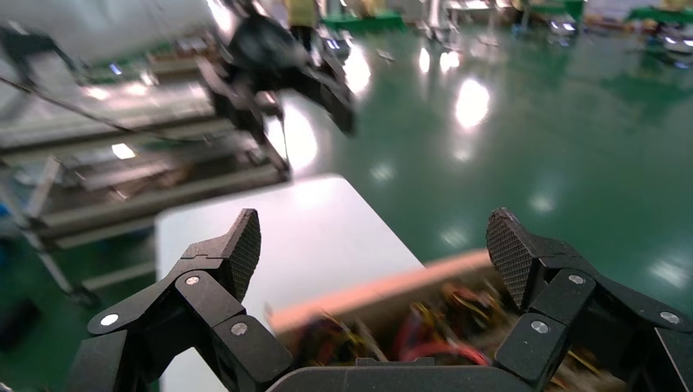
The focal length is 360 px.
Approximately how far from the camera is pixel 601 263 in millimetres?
1755

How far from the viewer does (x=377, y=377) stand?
6.4 centimetres

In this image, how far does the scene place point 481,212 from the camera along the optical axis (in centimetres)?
207.5
